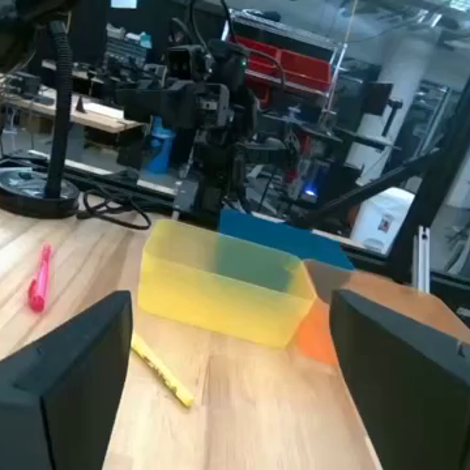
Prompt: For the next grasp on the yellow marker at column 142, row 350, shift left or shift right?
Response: Left

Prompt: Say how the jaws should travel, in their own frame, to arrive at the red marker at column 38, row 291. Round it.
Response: Left 17 cm, down 13 cm, forward 27 cm

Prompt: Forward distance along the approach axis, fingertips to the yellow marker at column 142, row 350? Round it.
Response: 22 cm

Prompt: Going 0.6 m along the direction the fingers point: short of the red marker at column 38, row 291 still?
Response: No

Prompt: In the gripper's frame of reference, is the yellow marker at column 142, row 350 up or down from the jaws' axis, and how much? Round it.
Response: Down 17 cm

